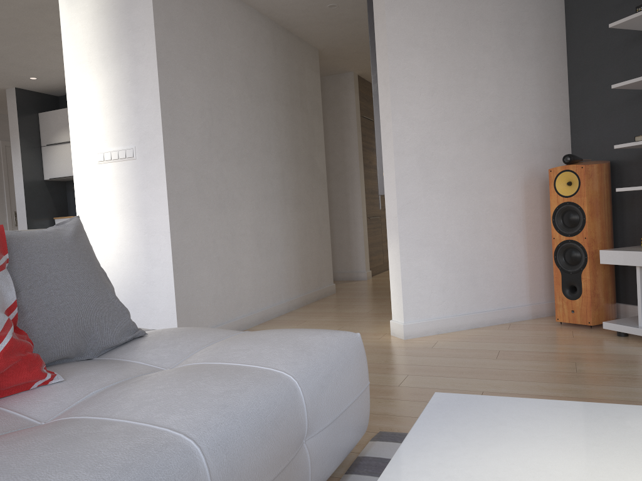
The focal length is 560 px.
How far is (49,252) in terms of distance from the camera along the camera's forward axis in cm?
161

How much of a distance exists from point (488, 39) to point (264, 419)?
3.24 meters

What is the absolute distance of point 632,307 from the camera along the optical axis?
11.7 ft

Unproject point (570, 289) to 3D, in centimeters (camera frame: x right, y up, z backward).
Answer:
(157, -31, -351)

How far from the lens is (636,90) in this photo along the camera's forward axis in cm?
344

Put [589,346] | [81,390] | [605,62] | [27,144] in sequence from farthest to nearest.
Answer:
[27,144] → [605,62] → [589,346] → [81,390]

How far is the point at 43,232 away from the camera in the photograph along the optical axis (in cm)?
169

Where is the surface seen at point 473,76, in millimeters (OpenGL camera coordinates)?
(993, 1075, -3630)

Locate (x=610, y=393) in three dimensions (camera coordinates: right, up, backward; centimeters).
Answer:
(118, -62, -227)

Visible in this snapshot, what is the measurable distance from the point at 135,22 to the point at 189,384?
2.82 meters

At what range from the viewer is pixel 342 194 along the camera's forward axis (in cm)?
677

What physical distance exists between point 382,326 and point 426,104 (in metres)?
1.53

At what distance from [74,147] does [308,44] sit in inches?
105

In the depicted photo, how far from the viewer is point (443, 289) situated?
3.57m

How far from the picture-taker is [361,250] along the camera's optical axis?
672 cm

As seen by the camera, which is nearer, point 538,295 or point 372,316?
point 538,295

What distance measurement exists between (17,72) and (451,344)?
5.21 meters

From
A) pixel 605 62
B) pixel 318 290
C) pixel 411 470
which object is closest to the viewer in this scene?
pixel 411 470

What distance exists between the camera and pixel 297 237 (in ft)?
16.5

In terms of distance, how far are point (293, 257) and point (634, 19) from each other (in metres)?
3.03

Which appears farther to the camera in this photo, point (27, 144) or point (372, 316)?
point (27, 144)

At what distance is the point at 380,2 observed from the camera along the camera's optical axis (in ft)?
11.3

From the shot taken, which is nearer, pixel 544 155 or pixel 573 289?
pixel 573 289
